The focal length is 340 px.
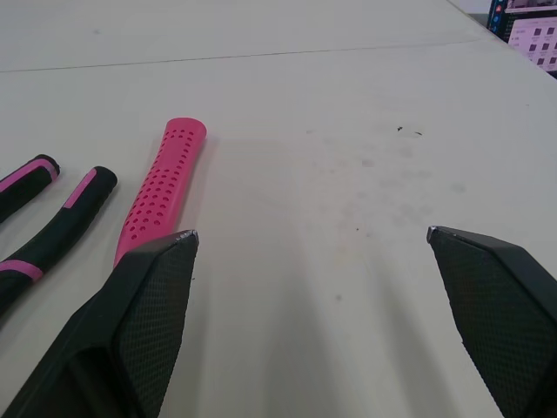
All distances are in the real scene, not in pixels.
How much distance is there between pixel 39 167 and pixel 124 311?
16.1cm

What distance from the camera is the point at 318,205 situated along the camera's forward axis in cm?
17.3

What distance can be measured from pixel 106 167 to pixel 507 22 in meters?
0.58

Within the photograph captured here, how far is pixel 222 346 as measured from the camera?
0.12 meters

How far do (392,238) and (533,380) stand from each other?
99 mm

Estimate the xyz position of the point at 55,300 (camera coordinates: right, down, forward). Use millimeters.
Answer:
(-92, 38, 141)

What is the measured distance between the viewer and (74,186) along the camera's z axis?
186mm

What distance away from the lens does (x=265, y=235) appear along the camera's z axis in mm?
161

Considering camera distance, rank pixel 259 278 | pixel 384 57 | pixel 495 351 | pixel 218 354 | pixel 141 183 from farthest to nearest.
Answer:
pixel 384 57 → pixel 141 183 → pixel 259 278 → pixel 218 354 → pixel 495 351

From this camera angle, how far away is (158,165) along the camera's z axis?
0.18 metres

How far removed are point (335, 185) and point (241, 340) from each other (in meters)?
0.09

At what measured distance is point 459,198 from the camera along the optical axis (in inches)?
6.85

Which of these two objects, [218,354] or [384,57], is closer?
[218,354]

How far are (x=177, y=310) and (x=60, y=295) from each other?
90 mm

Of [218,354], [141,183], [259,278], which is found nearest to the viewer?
[218,354]

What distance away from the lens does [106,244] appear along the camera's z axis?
0.526ft

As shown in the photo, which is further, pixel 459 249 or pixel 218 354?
pixel 218 354

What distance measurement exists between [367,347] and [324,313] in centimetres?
2.0

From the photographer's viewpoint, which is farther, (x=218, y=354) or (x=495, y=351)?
(x=218, y=354)

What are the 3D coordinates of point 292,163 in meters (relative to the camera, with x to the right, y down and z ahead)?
(0.008, -0.026, 0.195)

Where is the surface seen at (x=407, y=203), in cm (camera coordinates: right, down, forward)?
(6.6, -0.3, 17.3)

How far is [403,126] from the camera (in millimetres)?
217

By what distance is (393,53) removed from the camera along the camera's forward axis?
0.29 m
